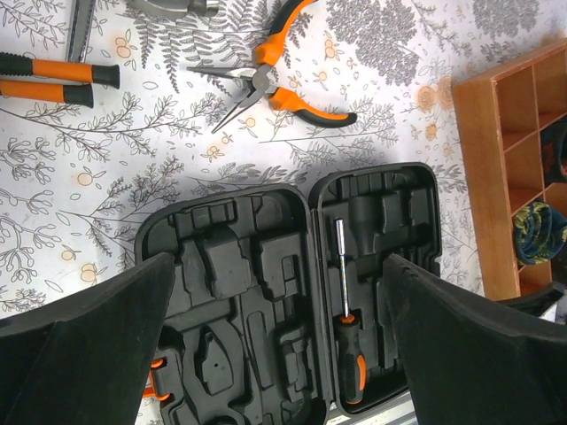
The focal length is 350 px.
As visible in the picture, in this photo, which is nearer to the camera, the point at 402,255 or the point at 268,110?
the point at 268,110

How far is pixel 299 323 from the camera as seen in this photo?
32.3 cm

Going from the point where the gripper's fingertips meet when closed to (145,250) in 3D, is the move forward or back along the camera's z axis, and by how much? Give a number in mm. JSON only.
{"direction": "forward", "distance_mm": 95}

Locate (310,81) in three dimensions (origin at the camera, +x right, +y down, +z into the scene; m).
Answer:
(0.023, -0.125, 0.317)

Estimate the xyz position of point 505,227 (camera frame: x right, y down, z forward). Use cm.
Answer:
(28.0, 1.4, 43.5)

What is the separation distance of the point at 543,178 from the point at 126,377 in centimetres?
53.9

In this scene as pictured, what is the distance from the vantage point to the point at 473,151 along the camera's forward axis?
42.7 cm

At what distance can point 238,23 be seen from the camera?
10.91 inches

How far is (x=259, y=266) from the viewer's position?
0.947 feet

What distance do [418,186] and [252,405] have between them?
0.265 m

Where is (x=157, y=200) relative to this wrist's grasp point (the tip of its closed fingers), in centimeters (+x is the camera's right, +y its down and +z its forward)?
(-9.5, -3.1, 11.4)

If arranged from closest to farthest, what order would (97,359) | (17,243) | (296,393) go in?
(97,359) < (17,243) < (296,393)

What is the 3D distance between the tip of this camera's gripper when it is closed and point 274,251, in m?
0.140

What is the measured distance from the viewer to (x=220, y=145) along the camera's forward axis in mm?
282

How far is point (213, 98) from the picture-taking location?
0.275m

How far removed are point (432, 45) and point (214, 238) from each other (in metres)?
0.332

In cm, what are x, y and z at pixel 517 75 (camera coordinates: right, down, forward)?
(29.2, -17.8, 42.8)

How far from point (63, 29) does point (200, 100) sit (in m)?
0.096

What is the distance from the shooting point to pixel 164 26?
0.822 feet

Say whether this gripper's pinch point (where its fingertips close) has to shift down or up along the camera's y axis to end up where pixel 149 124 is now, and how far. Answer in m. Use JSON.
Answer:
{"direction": "up", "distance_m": 0.087}

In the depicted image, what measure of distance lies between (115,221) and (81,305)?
179 millimetres

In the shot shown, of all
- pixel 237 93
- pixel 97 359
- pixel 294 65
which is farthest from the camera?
pixel 294 65

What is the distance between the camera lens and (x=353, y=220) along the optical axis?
1.101ft

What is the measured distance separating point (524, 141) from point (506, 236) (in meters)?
0.131

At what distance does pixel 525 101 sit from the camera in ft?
1.417

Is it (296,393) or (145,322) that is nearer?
(145,322)
